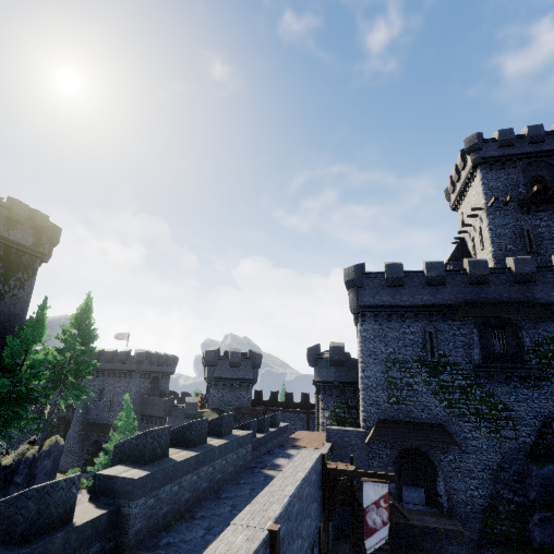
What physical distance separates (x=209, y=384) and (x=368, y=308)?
23.2 m

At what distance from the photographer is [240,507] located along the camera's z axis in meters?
12.2

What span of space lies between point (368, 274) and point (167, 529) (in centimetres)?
2310

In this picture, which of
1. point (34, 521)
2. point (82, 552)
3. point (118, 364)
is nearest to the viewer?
point (34, 521)

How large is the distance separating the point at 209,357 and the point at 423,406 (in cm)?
2448

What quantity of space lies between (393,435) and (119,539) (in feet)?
68.8

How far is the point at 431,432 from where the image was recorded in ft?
81.5

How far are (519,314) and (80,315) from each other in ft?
117

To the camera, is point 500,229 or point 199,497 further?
point 500,229

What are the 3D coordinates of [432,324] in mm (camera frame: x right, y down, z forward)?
(11922, 3673, 27202)

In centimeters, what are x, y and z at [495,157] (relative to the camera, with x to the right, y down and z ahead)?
(2155, -1177, 3498)

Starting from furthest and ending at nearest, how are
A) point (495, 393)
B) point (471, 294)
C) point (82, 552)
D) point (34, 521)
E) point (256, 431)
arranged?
point (471, 294), point (495, 393), point (256, 431), point (82, 552), point (34, 521)

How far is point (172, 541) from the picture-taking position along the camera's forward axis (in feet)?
31.0

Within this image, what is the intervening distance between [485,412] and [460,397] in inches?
68.7

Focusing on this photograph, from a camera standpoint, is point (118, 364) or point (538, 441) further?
point (118, 364)

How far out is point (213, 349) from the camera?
4195 centimetres

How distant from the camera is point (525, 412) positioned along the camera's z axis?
2422cm

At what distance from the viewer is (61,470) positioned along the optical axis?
49911mm

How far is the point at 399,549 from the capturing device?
2330 cm

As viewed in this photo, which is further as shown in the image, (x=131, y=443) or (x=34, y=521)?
(x=131, y=443)

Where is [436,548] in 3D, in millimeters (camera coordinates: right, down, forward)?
(10403, 17721, 23175)

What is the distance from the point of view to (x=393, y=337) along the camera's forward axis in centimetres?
2760

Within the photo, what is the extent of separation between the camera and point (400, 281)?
27909 millimetres
